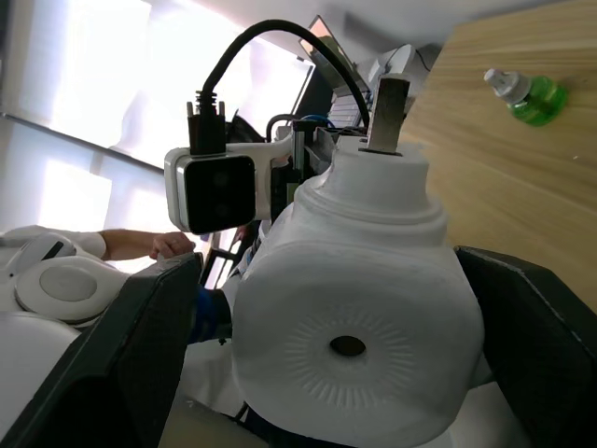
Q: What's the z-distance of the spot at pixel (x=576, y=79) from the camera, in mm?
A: 351 millimetres
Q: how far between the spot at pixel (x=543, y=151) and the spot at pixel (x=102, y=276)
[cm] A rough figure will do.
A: 43 centimetres
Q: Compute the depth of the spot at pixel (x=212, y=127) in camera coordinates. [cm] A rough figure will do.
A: 20 centimetres
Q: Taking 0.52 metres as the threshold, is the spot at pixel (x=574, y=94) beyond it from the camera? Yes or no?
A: No
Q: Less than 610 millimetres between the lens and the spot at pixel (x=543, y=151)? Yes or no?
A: Yes
